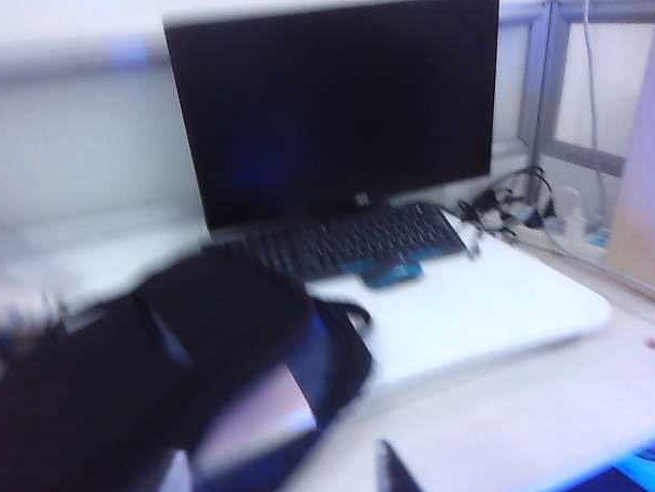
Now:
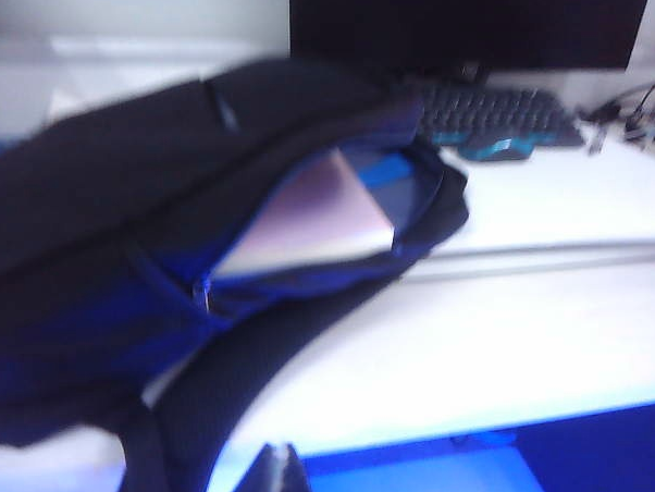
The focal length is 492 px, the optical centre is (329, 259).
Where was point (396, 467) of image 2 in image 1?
out of view
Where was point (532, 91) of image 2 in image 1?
[417, 206]
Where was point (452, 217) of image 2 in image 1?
[357, 373]
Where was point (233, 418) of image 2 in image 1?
out of view
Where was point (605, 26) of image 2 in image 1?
[463, 147]
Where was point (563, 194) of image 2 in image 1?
[451, 312]
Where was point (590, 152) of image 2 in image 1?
[471, 256]
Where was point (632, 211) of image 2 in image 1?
[506, 320]
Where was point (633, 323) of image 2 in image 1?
[519, 428]
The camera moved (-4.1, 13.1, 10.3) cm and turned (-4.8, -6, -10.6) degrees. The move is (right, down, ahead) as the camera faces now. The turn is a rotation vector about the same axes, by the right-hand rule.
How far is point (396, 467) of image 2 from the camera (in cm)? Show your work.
In image 1: out of view, so can't triangulate
Depth by eye ≈ 114.5 cm
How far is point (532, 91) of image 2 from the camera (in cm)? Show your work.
In image 1: (417, 206)
Lens distortion: small
Without the rotation = (417, 206) rotated by (4.8, 6, 10.6) degrees = (485, 185)
Shift in y = 185 - 91 = 94 px
Pixels from centre = 185 - 259 = -74 px
Depth = (focal length * move down - pixels from centre * move ahead) / shift = (492 * 13.1 - (-74) * 10.3) / 94 = (6445.2 - (-762.2)) / 94 = 7207.4 / 94 = 76.7 cm
